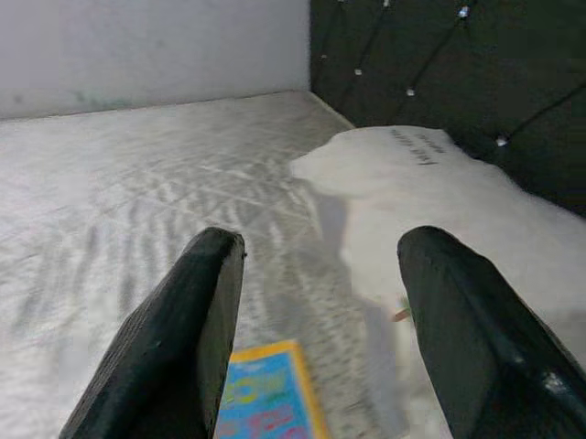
(1) How far would I have to move to get from the surface at 320,216 to the surface at 9,210 in a straight line? Answer in millimetres. Answer in JSON.
Solution: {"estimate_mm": 670}
(2) How far would I have to move to get from the surface at 112,283 to the surface at 558,236 in a straight line? Answer in millimetres. Answer in JSON.
Solution: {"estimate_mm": 636}
(3) How far would I have to move to get from the surface at 297,404 to the surface at 545,280 in a straight line? Answer in millimetres. Answer in JSON.
Solution: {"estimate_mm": 306}
(4) how far away is the surface at 112,283 from the camera in this shot
Answer in millimetres. Answer in JSON.
Solution: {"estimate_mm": 602}
(5) The surface at 558,236 or the surface at 310,18, farther from camera? Answer in JSON.
Solution: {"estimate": "surface at 310,18"}
(6) Determine whether the surface at 9,210 is located at a distance greater than 400 millimeters from the camera. Answer in JSON.
Solution: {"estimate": true}
